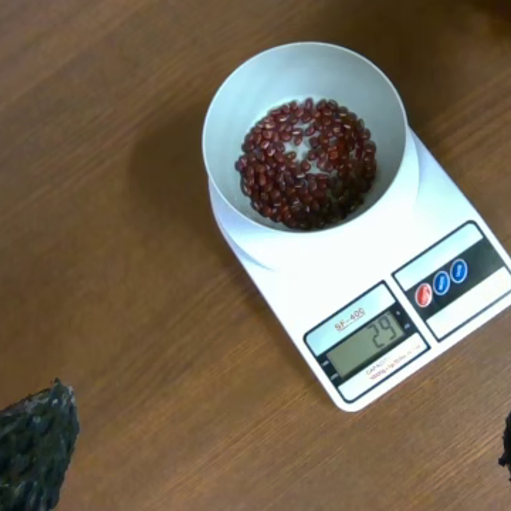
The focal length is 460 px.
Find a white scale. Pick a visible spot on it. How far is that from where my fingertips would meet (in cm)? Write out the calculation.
Where the fingertips would meet: at (294, 419), depth ≈ 9.5 cm
White scale: at (375, 314), depth ≈ 31.0 cm
Ahead = object depth - fingertip depth = 31.0 - 9.5 = 21.5 cm
Right of the fingertips ≈ 5.2 cm
Down from the fingertips ≈ 0.5 cm
Distance = sqrt(ahead^2 + right^2 + down^2) = sqrt(21.5^2 + 5.2^2 + 0.5^2) = 22.1 cm
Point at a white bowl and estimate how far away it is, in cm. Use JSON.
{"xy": [303, 70], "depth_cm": 29.4}
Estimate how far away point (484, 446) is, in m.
0.307
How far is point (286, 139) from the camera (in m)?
0.311
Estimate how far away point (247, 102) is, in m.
0.300
